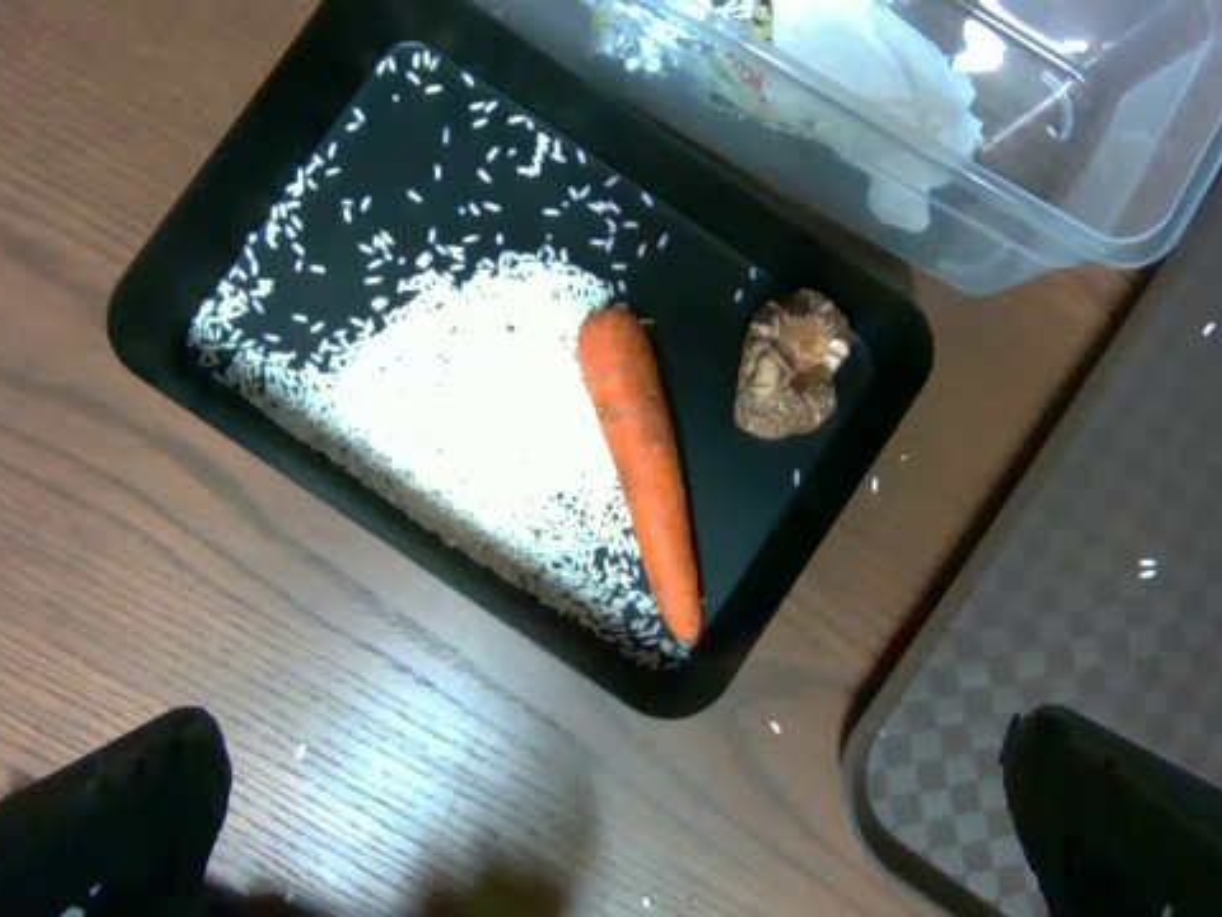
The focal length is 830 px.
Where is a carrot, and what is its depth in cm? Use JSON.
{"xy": [612, 347], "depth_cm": 32.5}
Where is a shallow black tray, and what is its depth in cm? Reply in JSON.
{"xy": [765, 518], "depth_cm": 34.6}
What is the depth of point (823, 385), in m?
0.332
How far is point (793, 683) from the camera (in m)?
0.348
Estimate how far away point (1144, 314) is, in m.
0.354
